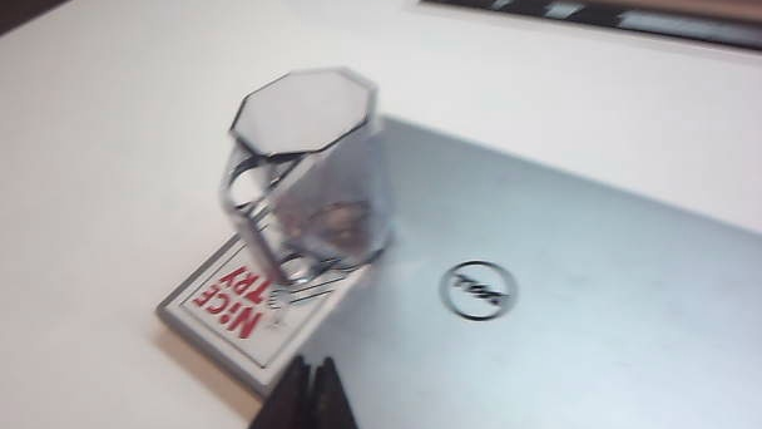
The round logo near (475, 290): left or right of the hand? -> From what I can see, right.
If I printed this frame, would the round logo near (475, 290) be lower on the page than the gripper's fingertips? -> No.
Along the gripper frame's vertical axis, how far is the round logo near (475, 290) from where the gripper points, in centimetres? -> Go 15.2 cm down.
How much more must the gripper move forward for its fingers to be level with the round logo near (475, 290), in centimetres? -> Something like 17.7 cm.
